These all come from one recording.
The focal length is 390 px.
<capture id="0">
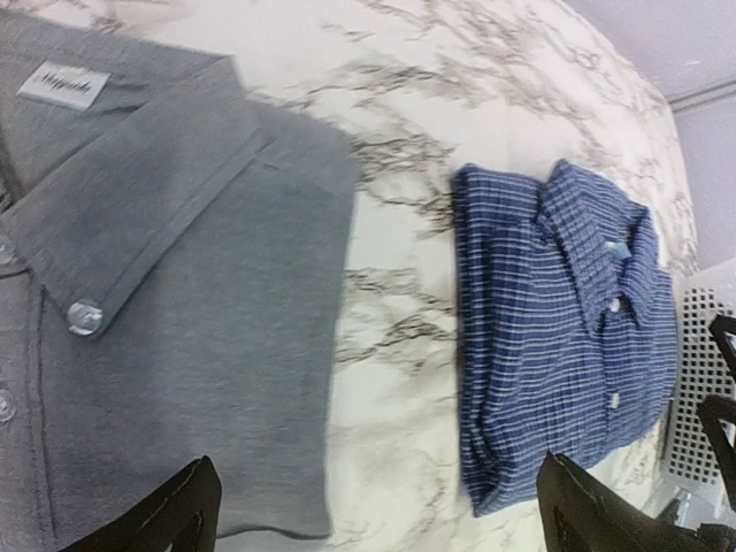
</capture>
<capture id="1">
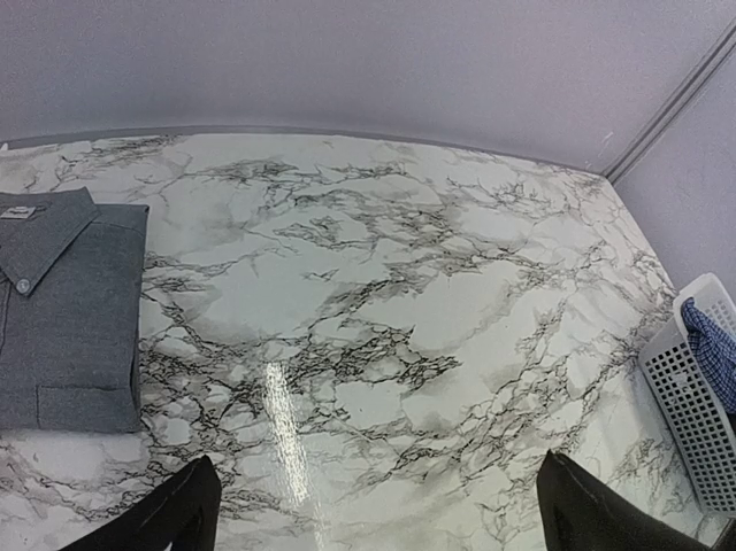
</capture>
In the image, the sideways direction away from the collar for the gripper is right.
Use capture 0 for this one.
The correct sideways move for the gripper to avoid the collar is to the left.
